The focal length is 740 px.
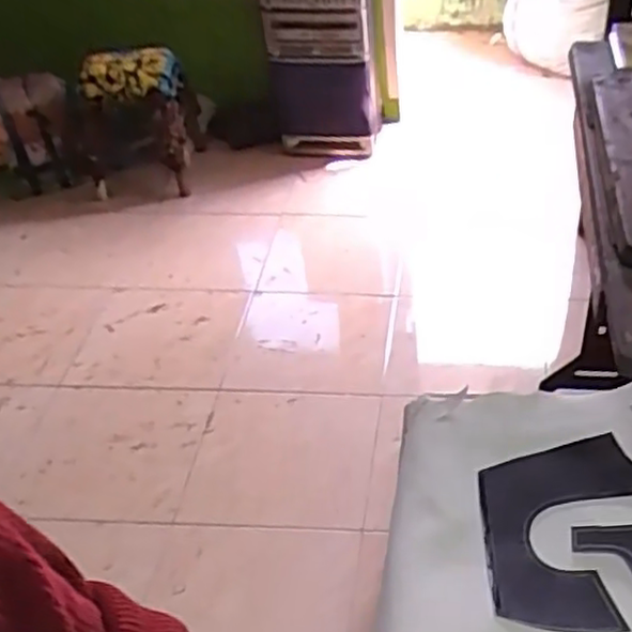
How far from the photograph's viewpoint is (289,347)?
1996 mm

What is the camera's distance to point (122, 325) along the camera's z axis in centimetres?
209.5

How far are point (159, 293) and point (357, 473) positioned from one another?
81.1 cm

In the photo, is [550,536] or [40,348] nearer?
[550,536]

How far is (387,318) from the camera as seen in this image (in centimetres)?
195.3

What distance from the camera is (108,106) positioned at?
8.442 feet

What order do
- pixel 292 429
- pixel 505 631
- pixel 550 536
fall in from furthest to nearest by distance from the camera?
pixel 292 429 > pixel 550 536 > pixel 505 631

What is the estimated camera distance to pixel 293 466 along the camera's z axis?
169.5 centimetres

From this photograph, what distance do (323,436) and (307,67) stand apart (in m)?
1.322

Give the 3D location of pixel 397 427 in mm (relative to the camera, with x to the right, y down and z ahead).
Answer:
(189, 257, 1695)

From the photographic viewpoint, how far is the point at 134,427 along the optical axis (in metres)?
1.754

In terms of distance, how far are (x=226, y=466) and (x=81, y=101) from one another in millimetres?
1385

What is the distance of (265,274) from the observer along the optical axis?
7.227 ft

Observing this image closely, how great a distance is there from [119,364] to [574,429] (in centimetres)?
146.8

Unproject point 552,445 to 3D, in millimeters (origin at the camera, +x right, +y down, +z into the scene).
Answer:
(217, 117, 653)

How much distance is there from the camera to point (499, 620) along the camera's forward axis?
522 mm

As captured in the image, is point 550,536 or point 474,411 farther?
point 474,411

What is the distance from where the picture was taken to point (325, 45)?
8.198 feet

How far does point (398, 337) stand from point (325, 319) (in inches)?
8.48

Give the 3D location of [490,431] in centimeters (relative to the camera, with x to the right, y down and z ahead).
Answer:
(16.5, 10.8, 68.2)

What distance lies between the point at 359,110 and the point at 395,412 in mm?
1149

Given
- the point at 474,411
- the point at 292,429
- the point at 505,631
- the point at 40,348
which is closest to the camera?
the point at 505,631
